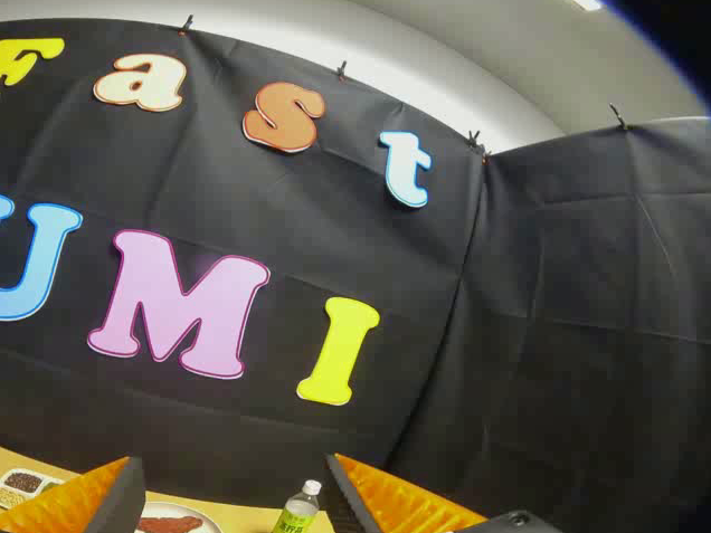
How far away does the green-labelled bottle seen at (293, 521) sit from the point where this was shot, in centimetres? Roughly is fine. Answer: I'd say 47 cm.
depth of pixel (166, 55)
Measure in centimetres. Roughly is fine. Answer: Pixel (166, 55) sits about 75 cm away.
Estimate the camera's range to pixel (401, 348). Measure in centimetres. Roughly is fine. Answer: The camera is 99 cm from pixel (401, 348).
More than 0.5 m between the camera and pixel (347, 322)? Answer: Yep
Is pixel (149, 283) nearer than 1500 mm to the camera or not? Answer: Yep
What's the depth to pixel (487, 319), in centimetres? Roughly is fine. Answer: About 104 cm from the camera.
